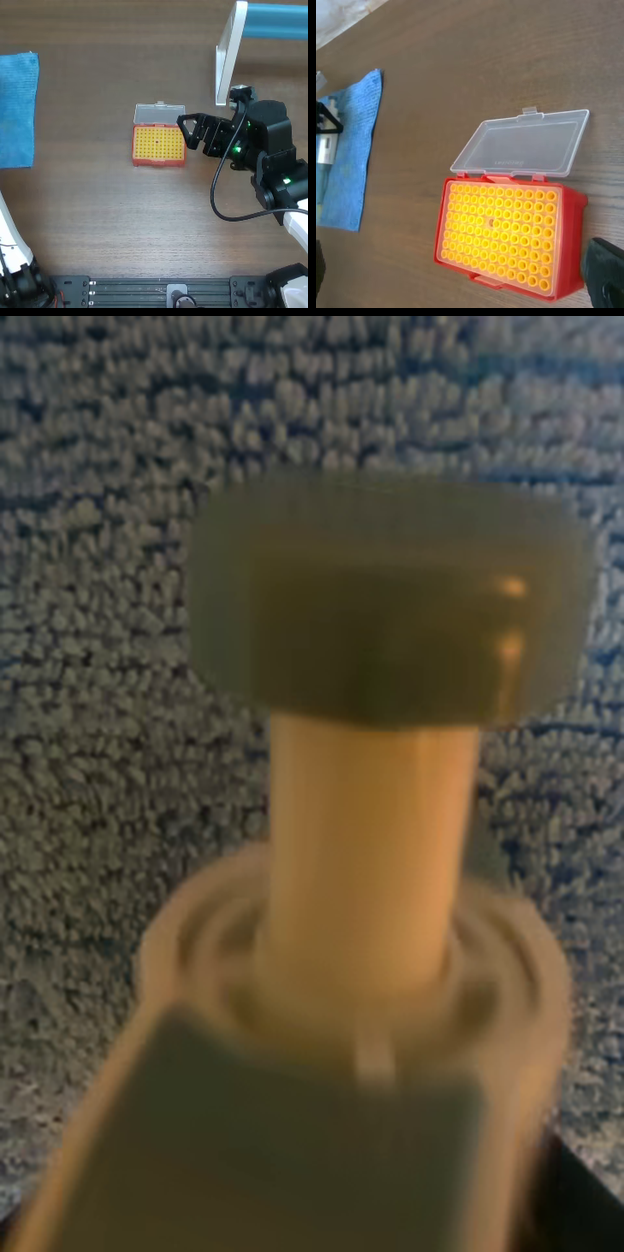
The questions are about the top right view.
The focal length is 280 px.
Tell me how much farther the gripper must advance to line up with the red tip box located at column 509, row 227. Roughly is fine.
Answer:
Around 103 mm
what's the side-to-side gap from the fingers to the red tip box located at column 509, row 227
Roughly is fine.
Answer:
Right: 45 mm
